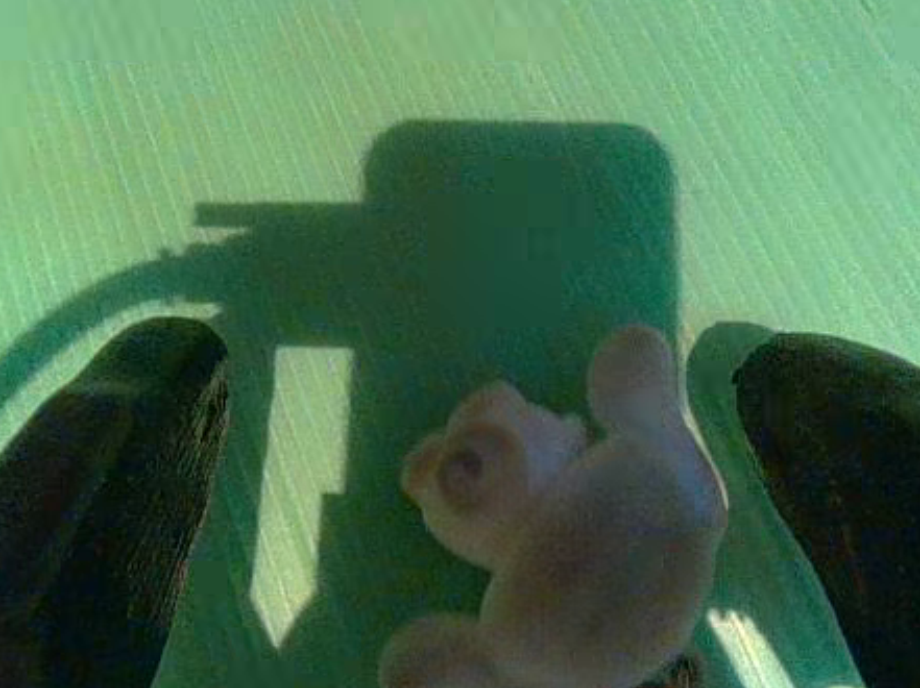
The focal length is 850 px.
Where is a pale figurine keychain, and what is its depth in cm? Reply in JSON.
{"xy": [597, 532], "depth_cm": 9.7}
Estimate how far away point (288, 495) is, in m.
0.12
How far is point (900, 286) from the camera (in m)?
0.12
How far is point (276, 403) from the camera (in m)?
0.12
